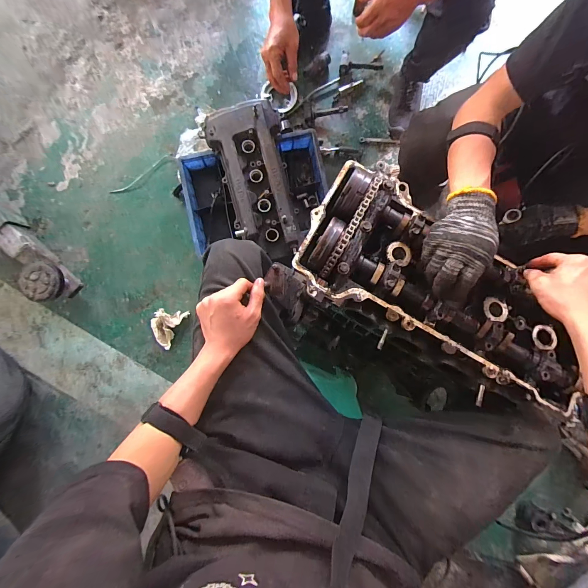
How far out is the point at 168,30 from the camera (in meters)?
1.01

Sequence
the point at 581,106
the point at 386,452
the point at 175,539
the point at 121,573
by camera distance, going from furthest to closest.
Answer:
the point at 581,106
the point at 386,452
the point at 175,539
the point at 121,573

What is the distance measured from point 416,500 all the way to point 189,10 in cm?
154.8

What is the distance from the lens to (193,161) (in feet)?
2.87

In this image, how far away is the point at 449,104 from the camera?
1.854 feet

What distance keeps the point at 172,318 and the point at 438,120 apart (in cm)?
87.0

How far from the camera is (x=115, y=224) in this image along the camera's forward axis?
3.121 ft

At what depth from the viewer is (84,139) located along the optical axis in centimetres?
97.6

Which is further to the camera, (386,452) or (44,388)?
(44,388)

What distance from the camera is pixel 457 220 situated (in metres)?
0.40

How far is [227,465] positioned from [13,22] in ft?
5.30

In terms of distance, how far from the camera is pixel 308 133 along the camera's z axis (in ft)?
3.01

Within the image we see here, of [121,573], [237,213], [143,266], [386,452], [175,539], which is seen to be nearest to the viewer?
[121,573]

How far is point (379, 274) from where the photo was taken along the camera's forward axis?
43.2cm

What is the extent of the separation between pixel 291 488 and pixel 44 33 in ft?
5.32

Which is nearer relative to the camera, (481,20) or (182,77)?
(481,20)

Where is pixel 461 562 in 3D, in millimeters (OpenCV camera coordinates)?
(531, 846, 966)

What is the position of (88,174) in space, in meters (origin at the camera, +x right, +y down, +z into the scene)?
(-0.686, -0.400, 0.961)

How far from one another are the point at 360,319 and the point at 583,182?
602 millimetres

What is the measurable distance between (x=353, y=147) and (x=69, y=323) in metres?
1.10

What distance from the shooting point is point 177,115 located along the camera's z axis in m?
0.99

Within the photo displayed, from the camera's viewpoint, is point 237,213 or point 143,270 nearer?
point 237,213

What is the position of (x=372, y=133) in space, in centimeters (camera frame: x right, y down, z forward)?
(26.6, -54.9, 99.3)
